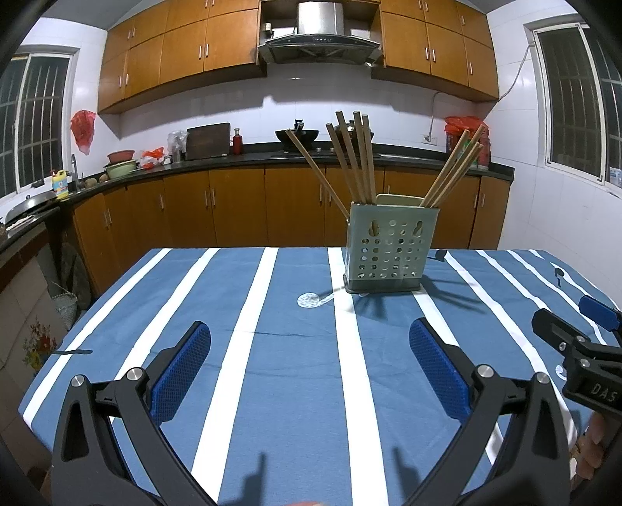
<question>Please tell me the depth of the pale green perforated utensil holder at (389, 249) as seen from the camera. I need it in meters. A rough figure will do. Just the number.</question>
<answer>0.34</answer>
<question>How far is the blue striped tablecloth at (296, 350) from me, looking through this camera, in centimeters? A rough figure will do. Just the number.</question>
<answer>26</answer>
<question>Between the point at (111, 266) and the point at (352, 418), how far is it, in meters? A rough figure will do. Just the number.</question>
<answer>1.85</answer>
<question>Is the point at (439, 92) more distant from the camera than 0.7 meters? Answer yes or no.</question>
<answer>Yes.</answer>
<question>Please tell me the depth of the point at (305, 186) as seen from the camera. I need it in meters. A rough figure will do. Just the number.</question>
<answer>1.46</answer>
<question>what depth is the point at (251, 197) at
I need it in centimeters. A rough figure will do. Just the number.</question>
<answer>149</answer>
